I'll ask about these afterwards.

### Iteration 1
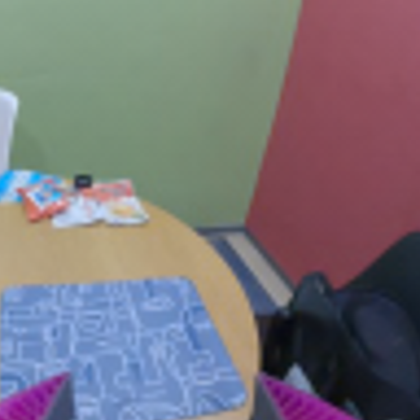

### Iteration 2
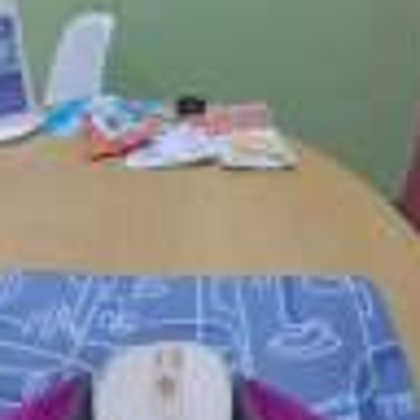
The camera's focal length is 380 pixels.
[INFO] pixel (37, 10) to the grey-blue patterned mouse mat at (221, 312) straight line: 1.18 metres.
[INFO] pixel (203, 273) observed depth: 0.28 metres.
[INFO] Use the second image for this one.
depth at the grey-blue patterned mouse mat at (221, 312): 0.25 metres.
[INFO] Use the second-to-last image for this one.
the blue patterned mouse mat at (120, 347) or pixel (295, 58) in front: The blue patterned mouse mat at (120, 347).
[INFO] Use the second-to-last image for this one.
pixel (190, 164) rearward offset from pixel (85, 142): 0.30 metres.
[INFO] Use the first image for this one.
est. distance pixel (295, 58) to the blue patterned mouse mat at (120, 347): 1.63 metres.
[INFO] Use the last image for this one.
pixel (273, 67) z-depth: 1.26 metres.
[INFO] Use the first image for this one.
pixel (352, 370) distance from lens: 0.55 metres.
